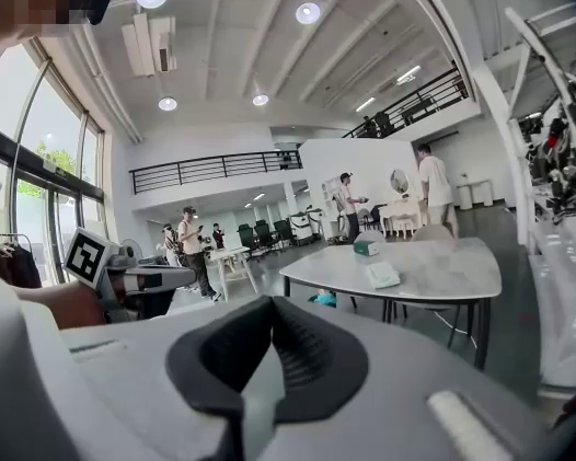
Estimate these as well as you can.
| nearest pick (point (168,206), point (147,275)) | point (147,275) |
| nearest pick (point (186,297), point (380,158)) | point (186,297) |
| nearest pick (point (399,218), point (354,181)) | point (399,218) |
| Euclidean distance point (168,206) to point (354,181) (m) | 6.1 |
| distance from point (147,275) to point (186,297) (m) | 3.5 |
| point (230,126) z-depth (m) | 5.3 |
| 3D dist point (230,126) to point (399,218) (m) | 6.4 |
